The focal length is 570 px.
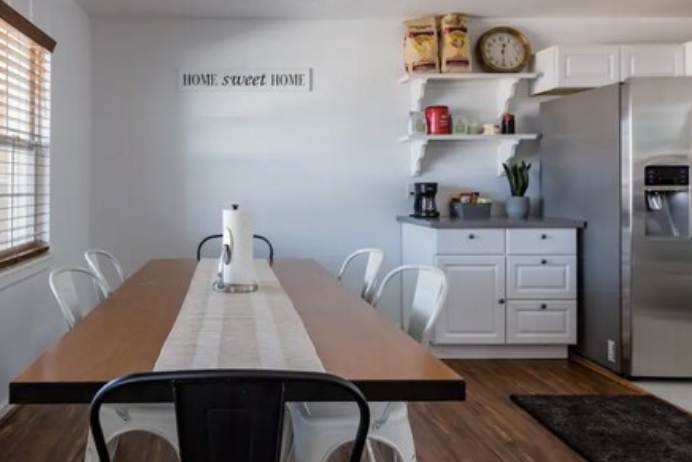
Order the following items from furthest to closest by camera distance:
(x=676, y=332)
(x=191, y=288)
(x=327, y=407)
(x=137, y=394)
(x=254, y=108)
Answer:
(x=254, y=108) → (x=676, y=332) → (x=191, y=288) → (x=327, y=407) → (x=137, y=394)

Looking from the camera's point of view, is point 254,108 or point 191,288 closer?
point 191,288

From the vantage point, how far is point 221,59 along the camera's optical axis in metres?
4.15

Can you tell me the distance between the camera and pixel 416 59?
4077 millimetres

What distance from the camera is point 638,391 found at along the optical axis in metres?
3.42

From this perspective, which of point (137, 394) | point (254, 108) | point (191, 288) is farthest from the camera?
point (254, 108)

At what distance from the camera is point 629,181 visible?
3460 mm

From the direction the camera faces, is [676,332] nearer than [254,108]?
Yes

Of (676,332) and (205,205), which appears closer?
(676,332)

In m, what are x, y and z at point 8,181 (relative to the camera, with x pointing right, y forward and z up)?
(-1.76, 2.81, 0.26)

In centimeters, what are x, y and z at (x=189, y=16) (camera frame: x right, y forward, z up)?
(-115, 404, 157)

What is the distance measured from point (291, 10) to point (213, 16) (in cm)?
58

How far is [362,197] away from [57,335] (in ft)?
7.59

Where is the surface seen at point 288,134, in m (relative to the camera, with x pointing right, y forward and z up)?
(-0.44, 4.25, 0.73)

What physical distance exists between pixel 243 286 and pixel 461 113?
109 inches

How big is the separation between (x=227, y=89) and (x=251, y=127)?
0.33 meters

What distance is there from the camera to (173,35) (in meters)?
4.10

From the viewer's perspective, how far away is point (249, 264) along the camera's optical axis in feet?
7.04

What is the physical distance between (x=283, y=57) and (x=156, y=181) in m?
1.33

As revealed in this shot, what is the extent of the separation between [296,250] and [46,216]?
1770mm

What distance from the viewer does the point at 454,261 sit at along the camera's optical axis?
150 inches

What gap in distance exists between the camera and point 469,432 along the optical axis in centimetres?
274

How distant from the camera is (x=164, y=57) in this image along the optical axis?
4.10 m
